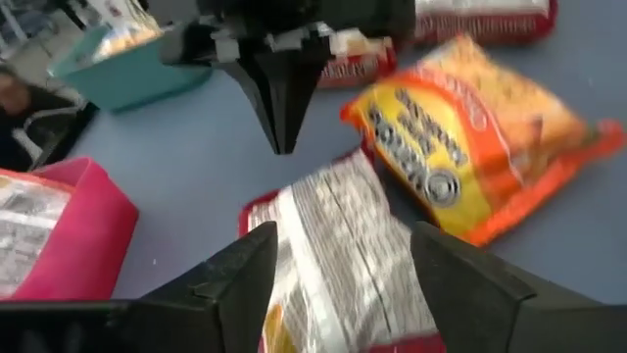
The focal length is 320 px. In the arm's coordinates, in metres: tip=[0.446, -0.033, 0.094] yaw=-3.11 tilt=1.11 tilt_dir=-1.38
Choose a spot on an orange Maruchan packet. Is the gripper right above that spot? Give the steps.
Orange Maruchan packet: pixel (477, 137)
Going straight down, the gripper lands at: (371, 290)
Offset right in the image ≈ 0.071 m
Offset up in the image ≈ 0.080 m
Image right, in the arm's axes = (cos(yaw), sin(yaw)) = (cos(-3.11), sin(-3.11)) = (-1.000, -0.032)
Image up, in the arm's axes = (-sin(yaw), cos(yaw)) = (0.032, -1.000)
Move = offset right × image right + offset up × image up = 0.071 × (-1.000, -0.032) + 0.080 × (0.032, -1.000) = (-0.068, -0.082) m
New position = tip + move = (0.446, -0.033) + (-0.068, -0.082) = (0.378, -0.115) m
Distance to move = √((-0.068)² + (-0.082)²) = 0.107 m
Lined up (within 0.02 m)? 0.107 ≥ 0.02, so no
